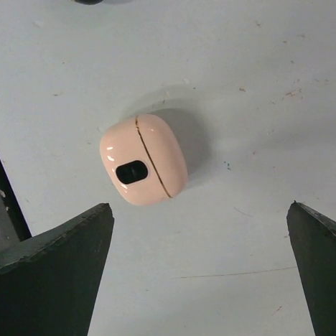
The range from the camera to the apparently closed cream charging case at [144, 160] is 0.173 m.
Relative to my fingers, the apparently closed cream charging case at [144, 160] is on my left.
